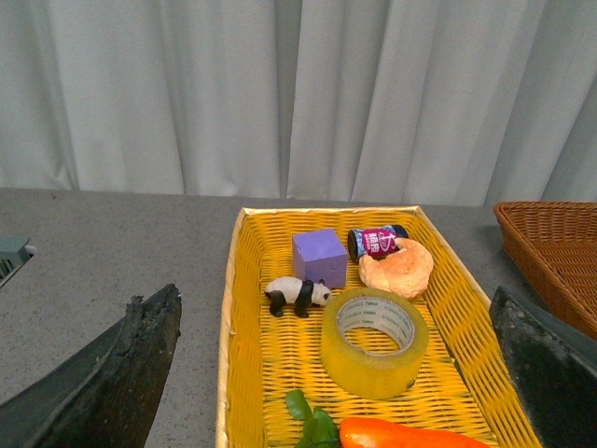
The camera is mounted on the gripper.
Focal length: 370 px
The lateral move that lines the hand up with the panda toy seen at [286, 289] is 2.3 centimetres to the left.
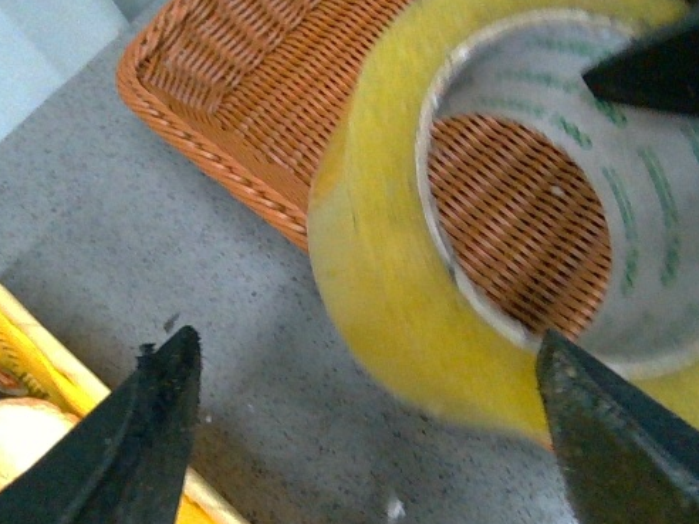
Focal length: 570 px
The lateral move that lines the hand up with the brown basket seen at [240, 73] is 5.4 centimetres to the left.
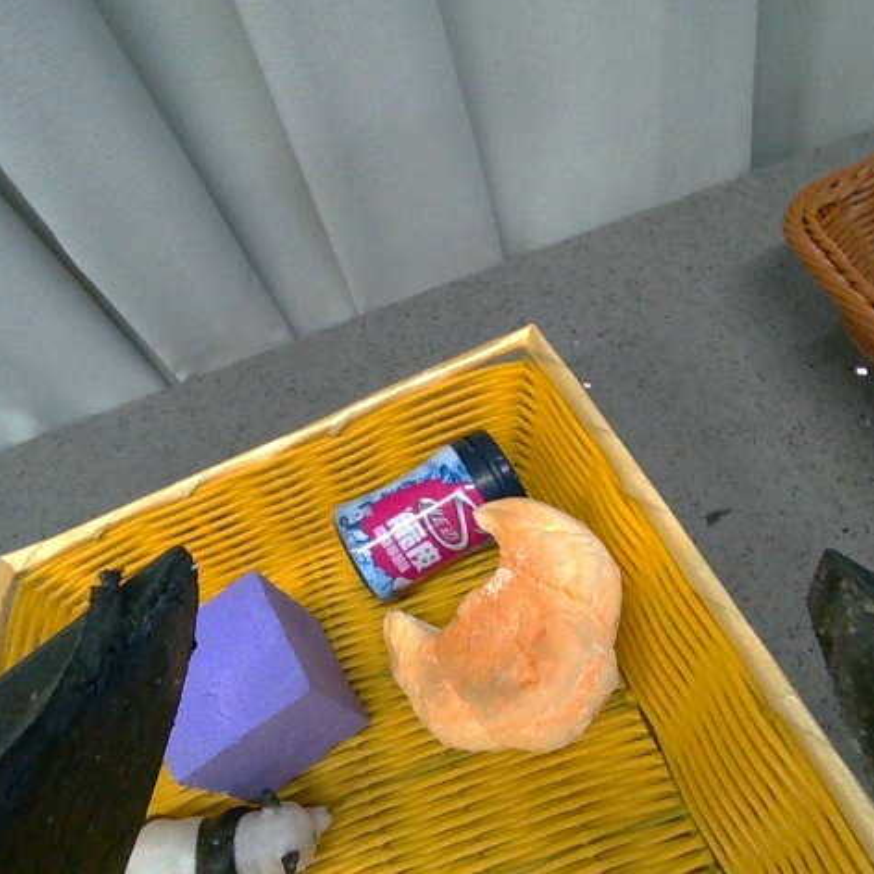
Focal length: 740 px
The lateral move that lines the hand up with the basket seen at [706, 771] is 8.4 centimetres to the right.
